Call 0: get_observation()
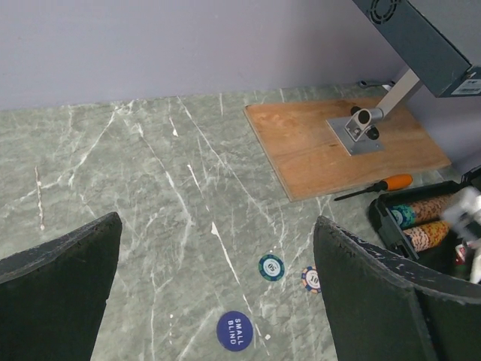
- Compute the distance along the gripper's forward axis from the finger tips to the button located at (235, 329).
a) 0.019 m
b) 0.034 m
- b
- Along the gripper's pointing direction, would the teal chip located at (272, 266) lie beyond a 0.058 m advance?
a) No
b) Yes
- b
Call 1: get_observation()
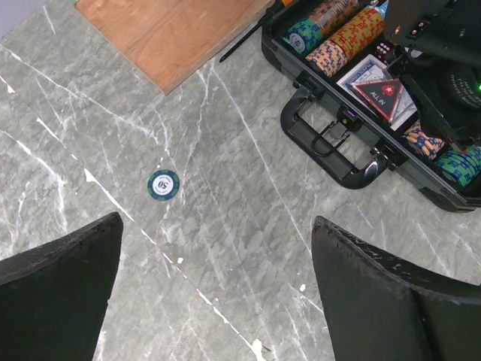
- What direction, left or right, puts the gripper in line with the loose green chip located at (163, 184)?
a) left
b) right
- a
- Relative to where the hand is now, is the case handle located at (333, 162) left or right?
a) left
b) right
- b
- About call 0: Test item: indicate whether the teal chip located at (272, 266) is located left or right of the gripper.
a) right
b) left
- a
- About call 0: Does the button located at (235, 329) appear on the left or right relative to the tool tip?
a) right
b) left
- a
